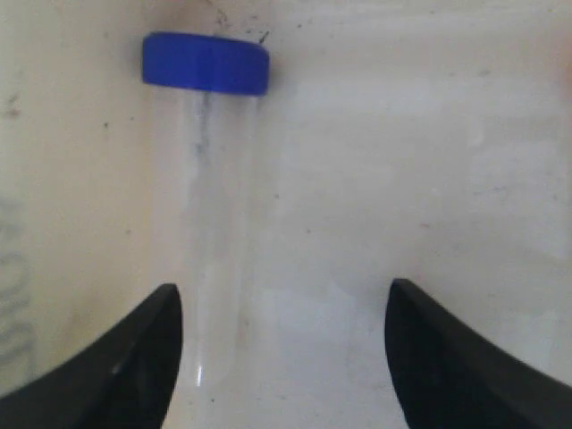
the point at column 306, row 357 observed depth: 0.142 meters
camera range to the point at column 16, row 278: 0.098 meters
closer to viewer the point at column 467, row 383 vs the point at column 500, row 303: the point at column 467, row 383
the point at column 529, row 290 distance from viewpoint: 0.120 meters
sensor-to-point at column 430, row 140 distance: 0.121 meters
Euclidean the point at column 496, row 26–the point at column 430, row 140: 0.032 meters
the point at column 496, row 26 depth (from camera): 0.112 meters
